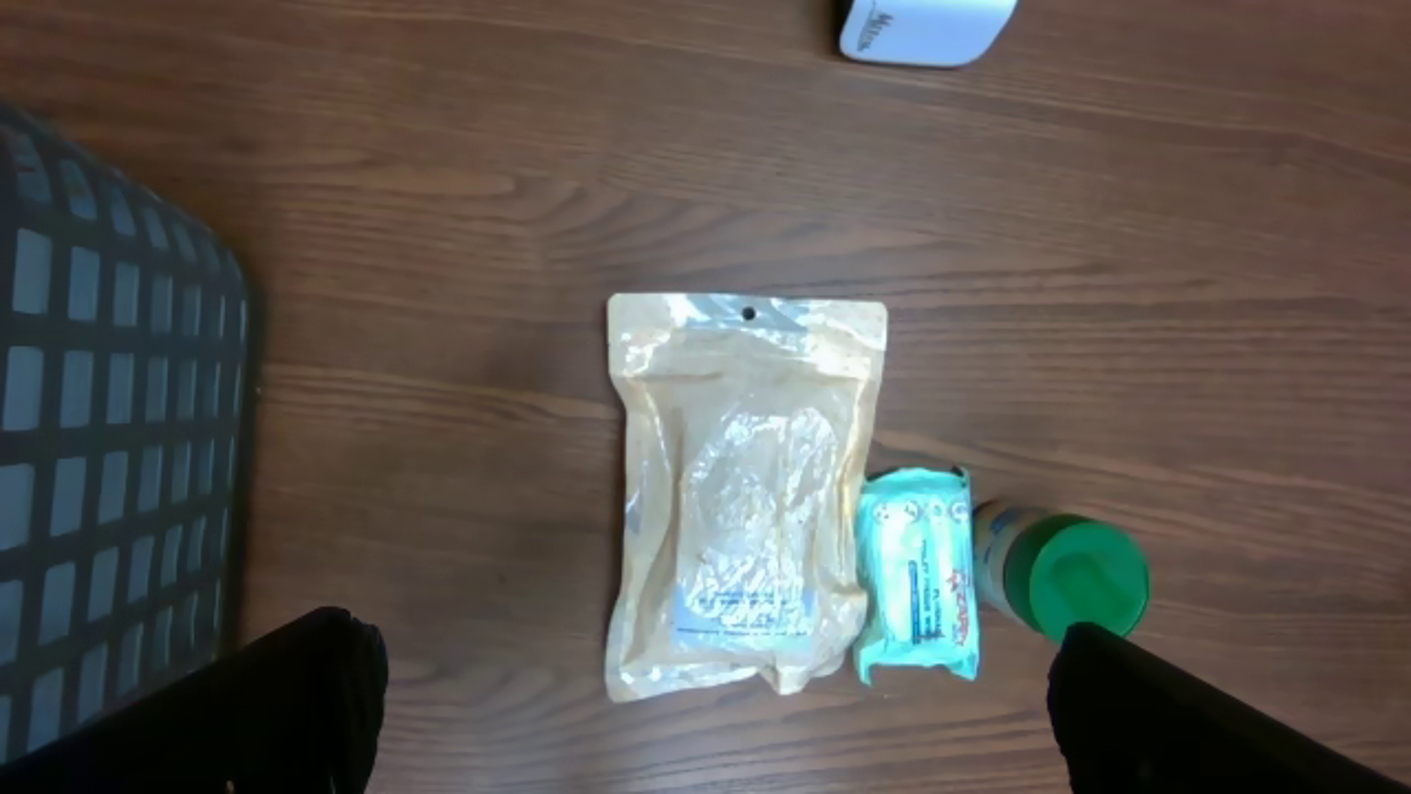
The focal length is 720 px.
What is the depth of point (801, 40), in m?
0.433
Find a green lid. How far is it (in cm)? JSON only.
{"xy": [1090, 581], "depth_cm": 36.1}
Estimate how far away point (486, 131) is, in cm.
41.6
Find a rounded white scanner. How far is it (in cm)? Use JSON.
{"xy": [898, 31], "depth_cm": 40.4}
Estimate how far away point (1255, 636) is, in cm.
46.1
